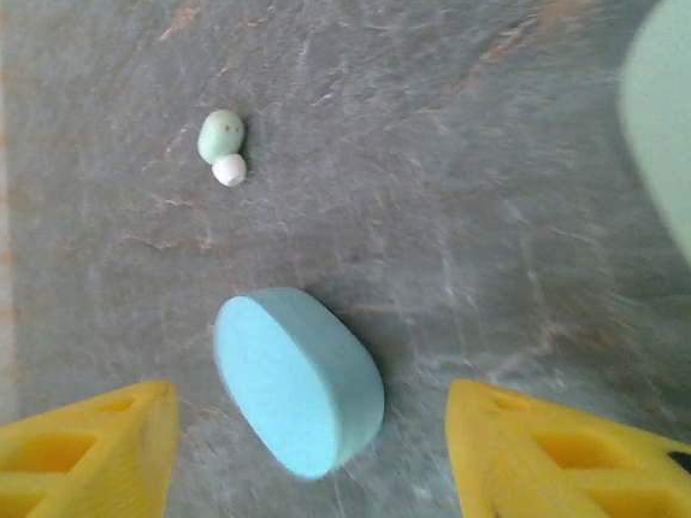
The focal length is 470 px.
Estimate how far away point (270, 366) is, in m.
0.134
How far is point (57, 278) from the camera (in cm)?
37.5
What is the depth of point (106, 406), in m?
0.078
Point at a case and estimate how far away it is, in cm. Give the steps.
Location: (296, 380)
Endpoints: (235, 296), (359, 452)
Apparent size = sqrt((359 - 235)^2 + (452 - 296)^2) = 199 px
Physical size ≈ 5.7 cm
Distance from the camera = focal length * physical size / apparent size = 470 * 5.7 / 199 = 13.5 cm
